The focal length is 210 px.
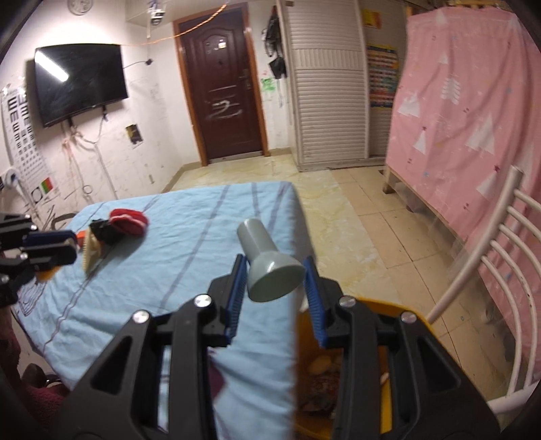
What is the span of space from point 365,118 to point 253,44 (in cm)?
148.8

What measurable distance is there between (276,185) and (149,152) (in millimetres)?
2010

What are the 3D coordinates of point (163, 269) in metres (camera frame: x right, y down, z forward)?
(-0.134, 0.067, 0.220)

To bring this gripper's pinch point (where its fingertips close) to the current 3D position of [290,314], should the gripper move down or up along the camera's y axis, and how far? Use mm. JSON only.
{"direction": "down", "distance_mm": 51}

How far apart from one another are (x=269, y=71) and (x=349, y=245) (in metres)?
2.028

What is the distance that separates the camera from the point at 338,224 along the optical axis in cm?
137.8

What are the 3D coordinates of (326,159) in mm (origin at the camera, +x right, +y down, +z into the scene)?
(529, -546, 2019)

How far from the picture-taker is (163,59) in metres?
1.717

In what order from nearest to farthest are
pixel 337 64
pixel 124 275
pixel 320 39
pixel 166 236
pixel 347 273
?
pixel 124 275 < pixel 166 236 < pixel 347 273 < pixel 320 39 < pixel 337 64

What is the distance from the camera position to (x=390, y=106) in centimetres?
170.6

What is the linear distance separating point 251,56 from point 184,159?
157.0 centimetres

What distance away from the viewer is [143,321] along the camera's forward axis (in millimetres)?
60

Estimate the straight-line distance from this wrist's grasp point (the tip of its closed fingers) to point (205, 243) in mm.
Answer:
151

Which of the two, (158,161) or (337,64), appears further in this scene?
(158,161)

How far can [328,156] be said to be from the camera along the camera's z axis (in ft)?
6.559

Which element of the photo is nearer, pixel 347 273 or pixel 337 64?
pixel 347 273

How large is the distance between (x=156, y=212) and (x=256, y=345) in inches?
11.49

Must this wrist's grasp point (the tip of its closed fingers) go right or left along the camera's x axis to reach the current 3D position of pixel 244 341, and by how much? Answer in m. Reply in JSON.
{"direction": "left", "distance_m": 0.025}

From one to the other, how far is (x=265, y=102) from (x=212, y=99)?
2.139 feet

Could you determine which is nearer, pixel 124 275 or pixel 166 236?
pixel 124 275

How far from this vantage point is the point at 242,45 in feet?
5.940

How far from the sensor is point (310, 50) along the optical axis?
4.534 feet

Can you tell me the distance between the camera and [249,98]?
220.6 centimetres

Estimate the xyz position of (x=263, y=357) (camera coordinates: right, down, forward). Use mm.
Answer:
(-8, 111, 133)

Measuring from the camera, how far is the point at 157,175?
193.0 cm

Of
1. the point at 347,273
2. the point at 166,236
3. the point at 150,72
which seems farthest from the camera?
the point at 150,72

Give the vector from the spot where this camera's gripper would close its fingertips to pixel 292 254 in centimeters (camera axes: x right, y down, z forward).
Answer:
(1.9, 0.8, 9.5)
